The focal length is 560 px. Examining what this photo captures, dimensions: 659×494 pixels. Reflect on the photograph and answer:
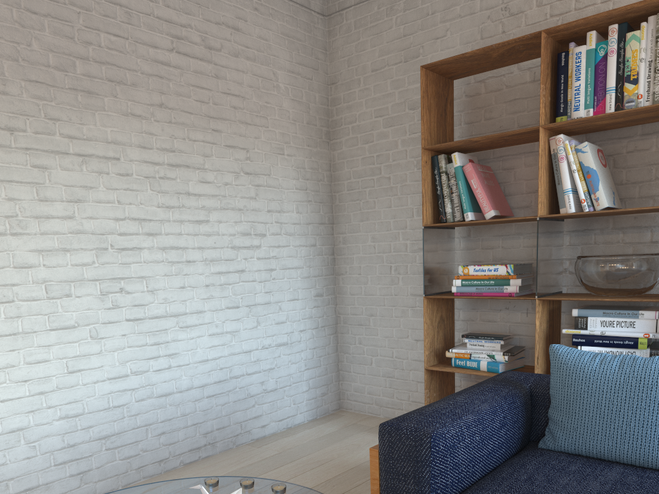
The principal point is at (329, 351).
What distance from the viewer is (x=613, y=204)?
2.70m

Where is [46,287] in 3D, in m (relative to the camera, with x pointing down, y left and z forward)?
(-0.30, 1.33, 2.63)

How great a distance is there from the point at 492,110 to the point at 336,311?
172 centimetres

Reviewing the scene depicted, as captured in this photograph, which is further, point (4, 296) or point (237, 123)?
point (237, 123)

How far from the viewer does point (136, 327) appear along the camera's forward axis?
2.99 meters

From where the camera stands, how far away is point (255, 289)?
360 cm

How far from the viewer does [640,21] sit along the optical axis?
8.34 ft

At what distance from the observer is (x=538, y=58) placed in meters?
3.04

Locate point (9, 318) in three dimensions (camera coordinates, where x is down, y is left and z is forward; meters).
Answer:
(-0.15, 1.44, 2.52)

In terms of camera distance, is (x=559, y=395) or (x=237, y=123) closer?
(x=559, y=395)

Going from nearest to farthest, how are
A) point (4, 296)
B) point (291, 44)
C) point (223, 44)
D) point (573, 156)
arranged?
point (4, 296)
point (573, 156)
point (223, 44)
point (291, 44)

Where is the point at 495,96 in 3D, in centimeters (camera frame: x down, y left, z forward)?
(-146, -95, 322)

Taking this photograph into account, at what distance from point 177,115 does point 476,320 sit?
2117 millimetres

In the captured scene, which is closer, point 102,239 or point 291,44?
point 102,239

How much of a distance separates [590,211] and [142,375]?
242 centimetres

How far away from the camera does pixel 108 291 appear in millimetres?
2859

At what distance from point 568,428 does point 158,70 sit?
2674mm

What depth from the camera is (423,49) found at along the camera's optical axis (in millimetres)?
3466

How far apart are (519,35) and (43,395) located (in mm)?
3118

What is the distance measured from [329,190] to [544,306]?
186cm

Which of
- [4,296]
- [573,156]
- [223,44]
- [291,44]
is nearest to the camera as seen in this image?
[4,296]

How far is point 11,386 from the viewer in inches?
100

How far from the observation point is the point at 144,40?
2900 mm
